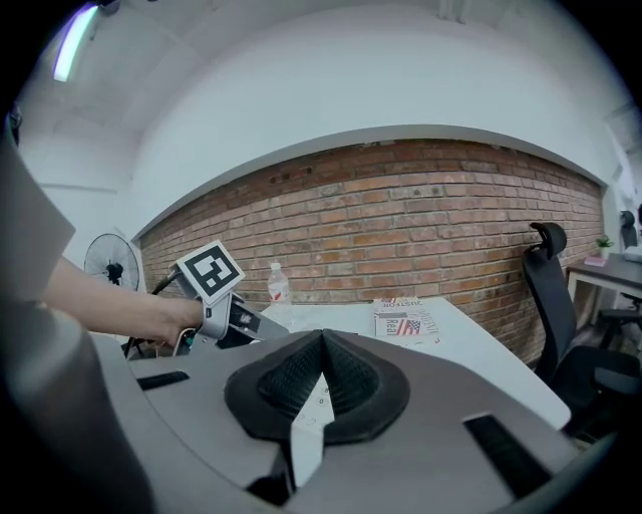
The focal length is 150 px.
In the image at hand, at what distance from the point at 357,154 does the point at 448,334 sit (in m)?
0.74

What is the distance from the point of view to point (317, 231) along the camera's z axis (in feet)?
2.18

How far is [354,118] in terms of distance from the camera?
0.45 meters

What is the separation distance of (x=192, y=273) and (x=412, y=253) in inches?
26.59

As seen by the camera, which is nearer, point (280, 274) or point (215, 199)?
point (280, 274)

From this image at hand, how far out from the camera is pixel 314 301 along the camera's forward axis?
0.70 meters

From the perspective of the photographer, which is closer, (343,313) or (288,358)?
(288,358)

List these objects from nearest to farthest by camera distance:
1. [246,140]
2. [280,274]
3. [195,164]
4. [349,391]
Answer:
[349,391]
[280,274]
[246,140]
[195,164]

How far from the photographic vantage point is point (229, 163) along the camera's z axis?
0.59 m

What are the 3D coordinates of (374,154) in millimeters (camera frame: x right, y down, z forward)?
(227, -445, 569)

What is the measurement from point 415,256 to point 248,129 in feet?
3.11

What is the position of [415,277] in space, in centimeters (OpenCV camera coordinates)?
(39.2, 9.0, 57.5)

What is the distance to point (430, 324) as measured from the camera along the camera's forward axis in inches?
13.28

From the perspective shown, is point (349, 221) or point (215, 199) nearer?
point (349, 221)

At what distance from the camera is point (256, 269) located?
2.514ft

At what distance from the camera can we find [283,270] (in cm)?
72.4

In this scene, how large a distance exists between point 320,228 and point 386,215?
287 millimetres

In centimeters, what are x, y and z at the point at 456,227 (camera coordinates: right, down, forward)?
(56.7, -12.2, 51.1)

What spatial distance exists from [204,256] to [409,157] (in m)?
0.77

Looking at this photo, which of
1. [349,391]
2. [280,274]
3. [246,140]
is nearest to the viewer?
[349,391]

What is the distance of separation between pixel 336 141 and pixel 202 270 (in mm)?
629

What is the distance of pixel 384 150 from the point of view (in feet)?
1.82

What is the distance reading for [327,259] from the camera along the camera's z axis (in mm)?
665
